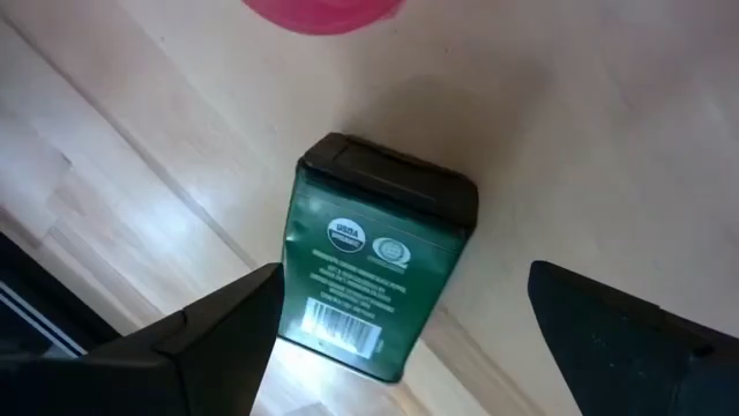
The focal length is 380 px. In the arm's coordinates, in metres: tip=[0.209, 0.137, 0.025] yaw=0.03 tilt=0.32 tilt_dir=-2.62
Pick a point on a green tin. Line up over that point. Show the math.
Green tin: at (375, 272)
Going straight down, the gripper lands at: (413, 259)
Gap right in the picture ≈ -0.012 m
Gap up in the picture ≈ -0.008 m
Picture right, in the arm's axes = (cos(yaw), sin(yaw)) = (cos(0.03), sin(0.03)) = (1.000, 0.030)
Picture up, in the arm's axes = (-sin(yaw), cos(yaw)) = (-0.030, 1.000)
Move = gap right × picture right + gap up × picture up = -0.012 × (1.000, 0.030) + (-0.008) × (-0.030, 1.000) = (-0.012, -0.008) m
Goal = tip + move = (0.209, 0.137) + (-0.012, -0.008) = (0.197, 0.129) m
Length of the move = √((-0.012)² + (-0.008)²) = 0.014 m
Already lined up (within 0.02 m)? 0.014 < 0.02, so yes
